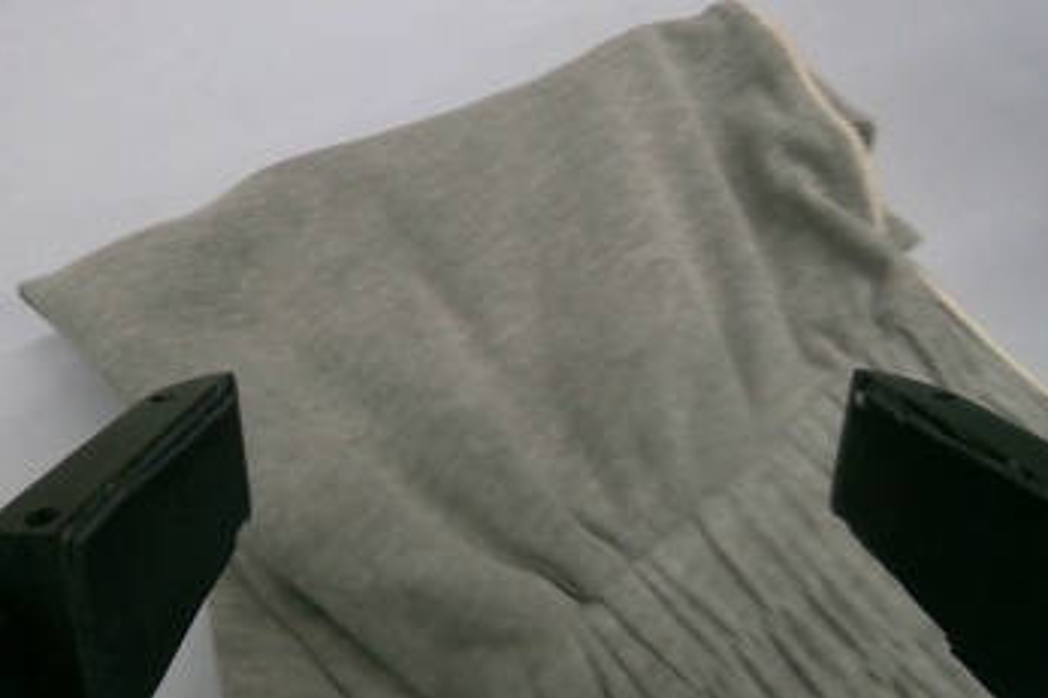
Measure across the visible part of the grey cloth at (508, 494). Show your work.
Real size ≈ 19.0 cm
Endpoints: (215, 634), (935, 292)
Size in the image = √((935 − 215)² + (634 − 292)²) = 797 px
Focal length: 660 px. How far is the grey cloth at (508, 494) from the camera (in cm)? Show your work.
Depth = focal length × real size ÷ size in the image = 660 × 19.0 ÷ 797 = 15.7 cm
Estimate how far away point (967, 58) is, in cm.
29.4
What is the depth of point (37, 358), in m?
0.163
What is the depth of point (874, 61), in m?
0.284
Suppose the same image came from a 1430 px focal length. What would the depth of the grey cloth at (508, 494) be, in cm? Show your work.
Depth = focal length × real size ÷ size in the image = 1430 × 19.0 ÷ 797 = 34.1 cm
